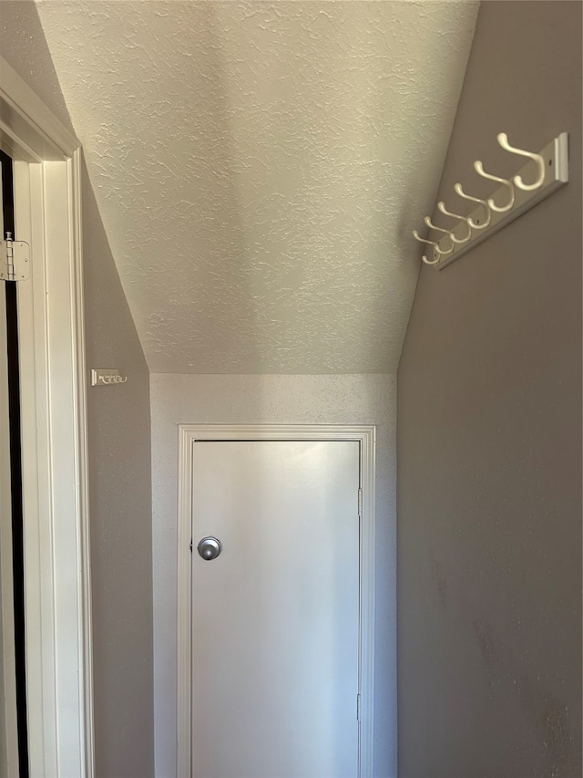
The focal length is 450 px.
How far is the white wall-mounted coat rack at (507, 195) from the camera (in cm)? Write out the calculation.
Edge pixels: (414, 239), (568, 134)
Physical span ~ 29.5 cm
Span in the image = sqrt((568 - 414)**2 + (239 - 134)**2) = 186 px
Distance from the camera = focal length * physical span / span in the image = 450 * 29.5 / 186 = 71.4 cm
